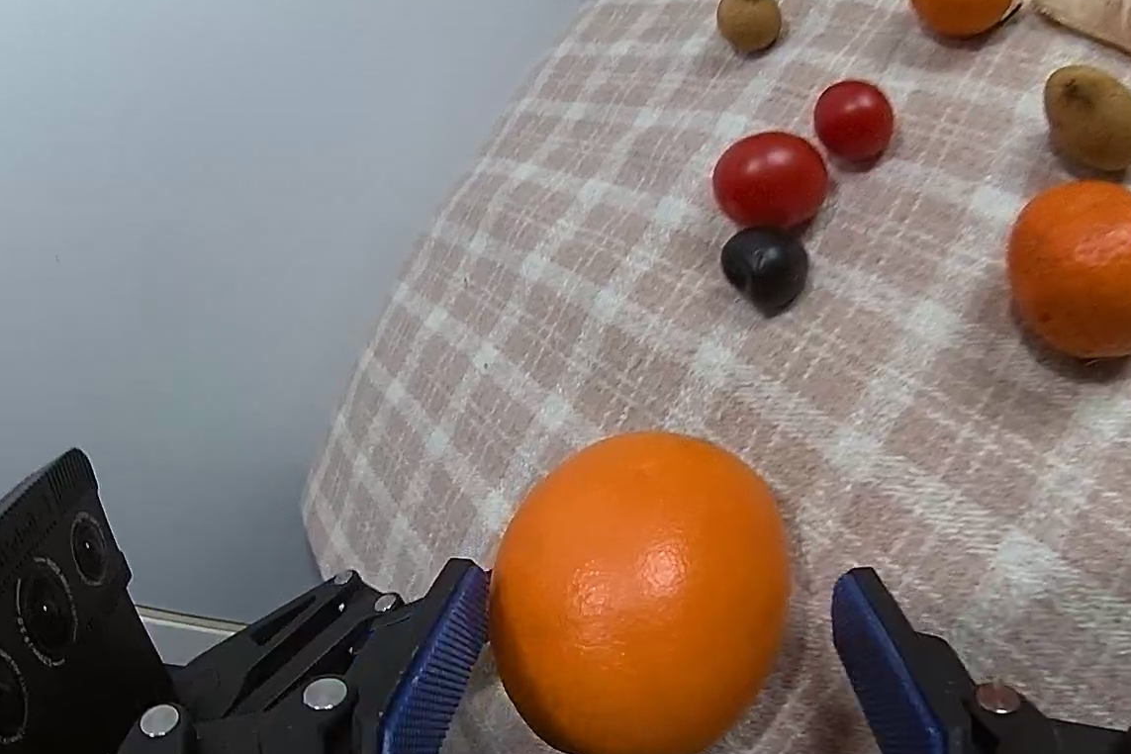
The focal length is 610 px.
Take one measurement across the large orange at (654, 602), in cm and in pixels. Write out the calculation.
True size: about 5.8 cm
Opposite edges: (491, 584), (788, 618)
Apparent size = sqrt((788 - 491)^2 + (618 - 584)^2) = 299 px
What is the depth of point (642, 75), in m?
0.233
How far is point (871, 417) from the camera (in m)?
0.138
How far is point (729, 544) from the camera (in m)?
0.106
